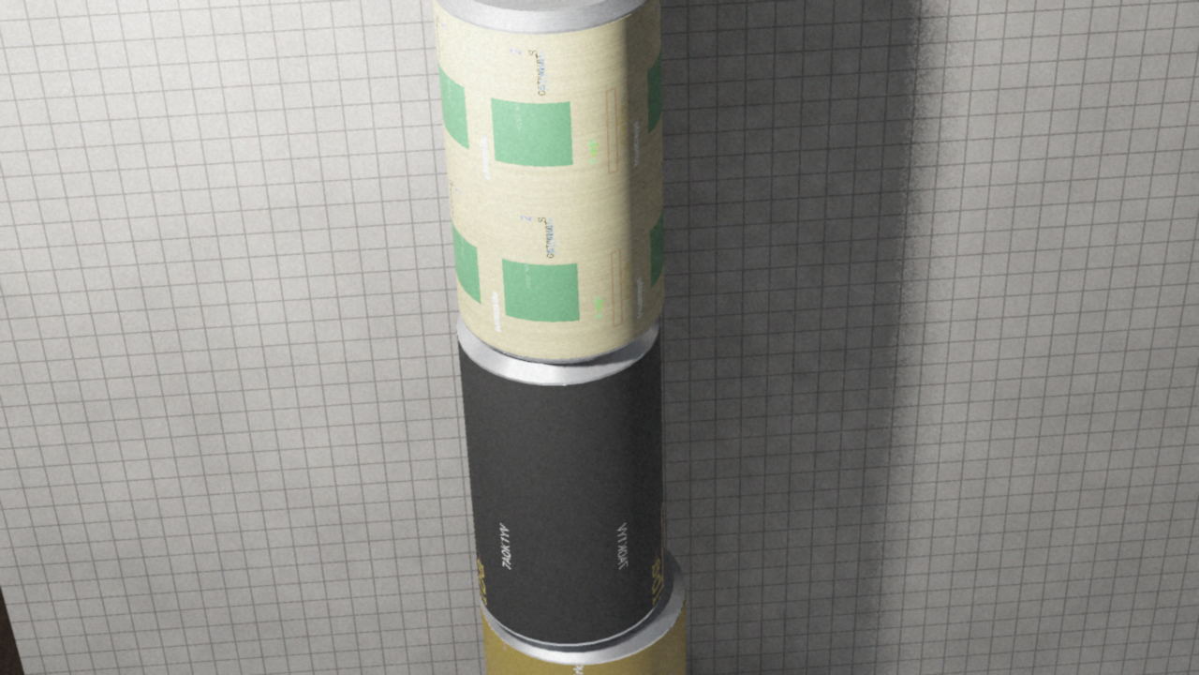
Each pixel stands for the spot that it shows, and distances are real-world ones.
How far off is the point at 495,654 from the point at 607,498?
95mm

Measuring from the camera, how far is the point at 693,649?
34.03 inches

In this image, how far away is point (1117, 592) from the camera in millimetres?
863

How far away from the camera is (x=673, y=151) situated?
0.721 m

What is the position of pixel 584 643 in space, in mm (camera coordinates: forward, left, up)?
(713, 5, -105)

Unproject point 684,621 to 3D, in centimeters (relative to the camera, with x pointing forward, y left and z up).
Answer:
(74.7, -3.1, -10.2)

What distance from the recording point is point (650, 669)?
732 millimetres

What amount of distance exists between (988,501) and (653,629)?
0.174 metres

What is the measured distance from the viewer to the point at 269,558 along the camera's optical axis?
818mm

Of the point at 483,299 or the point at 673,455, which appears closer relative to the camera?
the point at 483,299

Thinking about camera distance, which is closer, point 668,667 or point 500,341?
point 500,341

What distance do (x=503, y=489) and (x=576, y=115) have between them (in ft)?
0.479

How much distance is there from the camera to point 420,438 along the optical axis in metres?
0.788

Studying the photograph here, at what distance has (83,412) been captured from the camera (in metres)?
0.769

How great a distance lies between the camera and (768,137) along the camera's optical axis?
28.38 inches

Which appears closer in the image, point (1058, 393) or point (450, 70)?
point (450, 70)

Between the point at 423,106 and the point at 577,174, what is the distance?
0.118 metres
